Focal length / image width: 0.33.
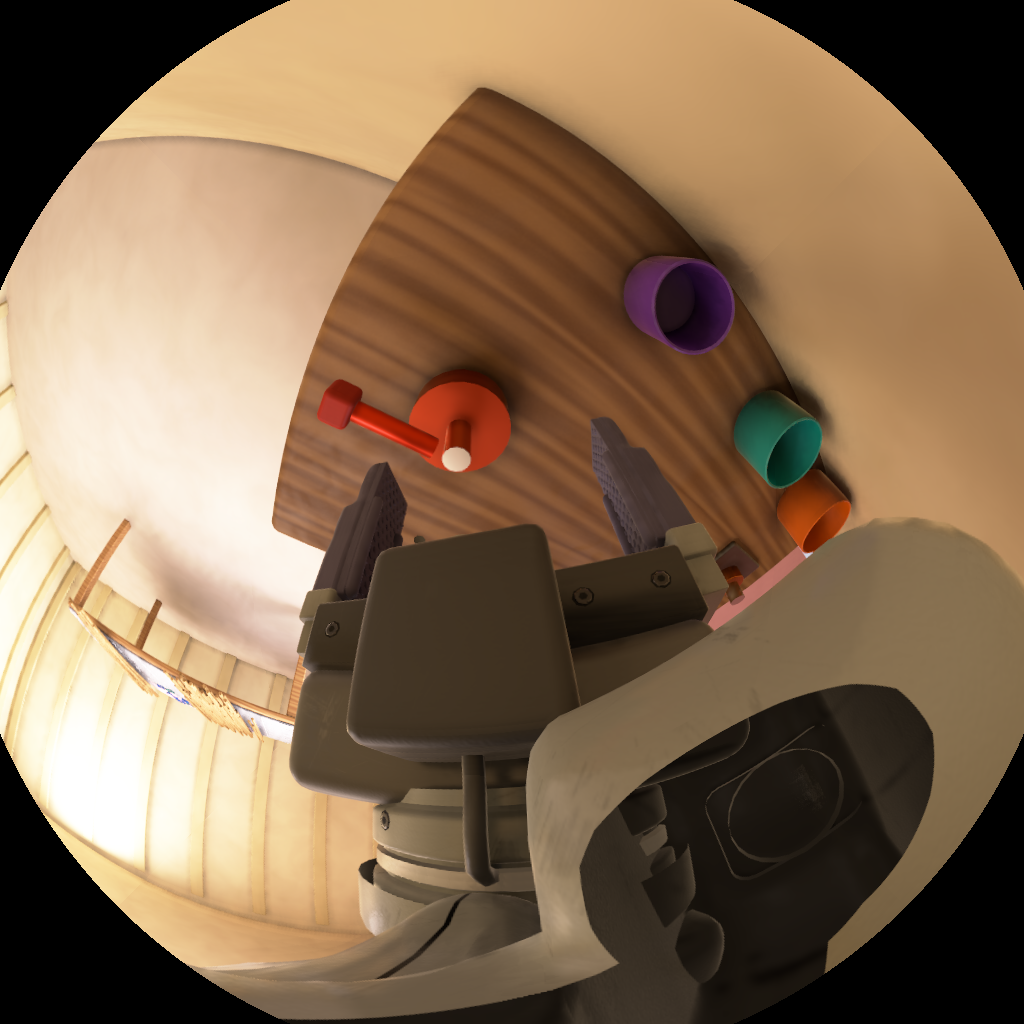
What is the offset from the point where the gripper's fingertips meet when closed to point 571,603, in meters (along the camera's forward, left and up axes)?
(-0.088, -0.022, -0.042)

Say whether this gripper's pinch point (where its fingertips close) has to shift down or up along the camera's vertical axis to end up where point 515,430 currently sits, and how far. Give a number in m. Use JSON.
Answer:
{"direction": "up", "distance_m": 0.036}

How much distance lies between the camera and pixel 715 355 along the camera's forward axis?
0.203m

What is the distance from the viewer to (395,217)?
0.133 metres

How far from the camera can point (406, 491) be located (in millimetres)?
268

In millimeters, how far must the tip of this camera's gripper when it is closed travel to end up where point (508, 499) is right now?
128

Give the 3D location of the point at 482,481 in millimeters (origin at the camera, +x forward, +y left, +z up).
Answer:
(268, 24, 24)

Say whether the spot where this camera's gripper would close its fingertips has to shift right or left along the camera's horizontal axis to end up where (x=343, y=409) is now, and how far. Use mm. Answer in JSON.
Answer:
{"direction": "left", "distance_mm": 73}

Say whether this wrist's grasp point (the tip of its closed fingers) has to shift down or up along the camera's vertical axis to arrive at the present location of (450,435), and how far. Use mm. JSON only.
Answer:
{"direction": "up", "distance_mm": 21}

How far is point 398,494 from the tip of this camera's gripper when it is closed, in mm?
48

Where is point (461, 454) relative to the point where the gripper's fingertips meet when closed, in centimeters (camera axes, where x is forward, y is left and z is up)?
(2.4, 1.8, 0.8)

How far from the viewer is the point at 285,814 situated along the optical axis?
1631 mm

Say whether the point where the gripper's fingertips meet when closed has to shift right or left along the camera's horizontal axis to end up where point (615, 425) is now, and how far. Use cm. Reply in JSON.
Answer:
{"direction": "right", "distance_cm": 5.4}

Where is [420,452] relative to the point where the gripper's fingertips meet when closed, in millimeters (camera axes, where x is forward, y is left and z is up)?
(15, 39, 8)

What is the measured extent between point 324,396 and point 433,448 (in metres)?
0.063

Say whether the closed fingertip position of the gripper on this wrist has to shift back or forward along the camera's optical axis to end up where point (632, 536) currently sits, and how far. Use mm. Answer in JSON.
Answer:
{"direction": "back", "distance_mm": 43}

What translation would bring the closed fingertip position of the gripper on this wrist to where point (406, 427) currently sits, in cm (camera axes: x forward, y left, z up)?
(0.8, 4.5, 2.1)

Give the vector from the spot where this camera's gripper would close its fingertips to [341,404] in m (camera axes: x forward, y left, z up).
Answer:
(-0.014, 0.073, 0.029)
